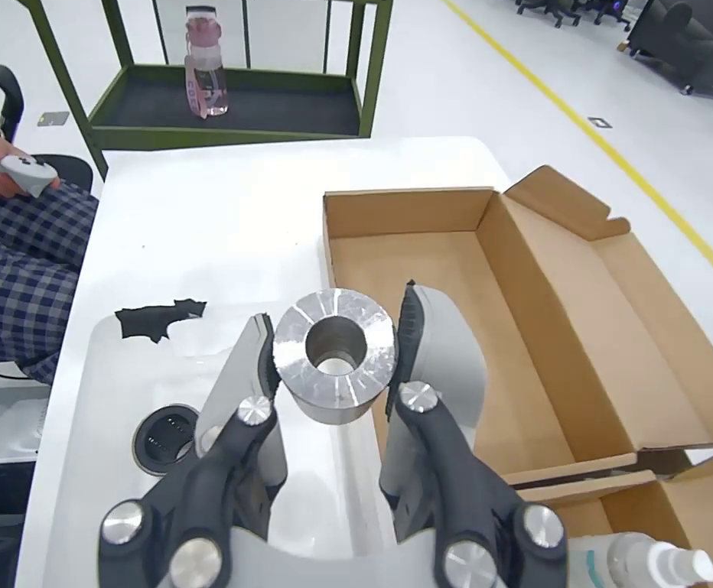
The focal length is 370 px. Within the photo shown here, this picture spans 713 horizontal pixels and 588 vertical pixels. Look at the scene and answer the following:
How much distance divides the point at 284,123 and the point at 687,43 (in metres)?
3.181

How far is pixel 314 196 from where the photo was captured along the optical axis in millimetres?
513

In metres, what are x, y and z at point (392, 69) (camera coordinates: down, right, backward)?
(-1.348, 0.200, -2.226)

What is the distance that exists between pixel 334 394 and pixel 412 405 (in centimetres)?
2.8

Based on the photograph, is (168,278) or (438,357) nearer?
(438,357)

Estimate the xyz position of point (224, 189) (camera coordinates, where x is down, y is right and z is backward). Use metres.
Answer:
(-0.146, -0.187, -0.510)

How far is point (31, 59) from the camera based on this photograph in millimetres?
1895

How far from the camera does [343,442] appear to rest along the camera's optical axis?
31.6 cm

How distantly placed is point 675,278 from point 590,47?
8.332 ft

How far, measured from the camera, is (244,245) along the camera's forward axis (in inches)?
17.73

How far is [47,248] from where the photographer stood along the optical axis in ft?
1.690

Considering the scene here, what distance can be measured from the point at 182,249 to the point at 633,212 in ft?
6.175

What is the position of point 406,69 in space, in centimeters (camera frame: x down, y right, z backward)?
(-135.9, 28.9, -224.2)

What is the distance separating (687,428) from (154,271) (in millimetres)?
604

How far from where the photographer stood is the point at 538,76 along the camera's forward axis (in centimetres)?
240.0

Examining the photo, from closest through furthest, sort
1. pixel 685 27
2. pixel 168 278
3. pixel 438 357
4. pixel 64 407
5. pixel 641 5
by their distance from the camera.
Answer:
pixel 438 357, pixel 64 407, pixel 168 278, pixel 685 27, pixel 641 5

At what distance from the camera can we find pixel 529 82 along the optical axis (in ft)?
7.642

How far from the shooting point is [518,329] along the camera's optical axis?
40.3 centimetres

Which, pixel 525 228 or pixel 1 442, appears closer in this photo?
pixel 525 228

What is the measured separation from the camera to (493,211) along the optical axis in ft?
1.485

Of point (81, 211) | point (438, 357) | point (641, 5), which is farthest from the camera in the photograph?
point (641, 5)

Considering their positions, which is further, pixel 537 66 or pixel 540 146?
pixel 537 66

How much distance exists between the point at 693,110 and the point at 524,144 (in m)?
1.601
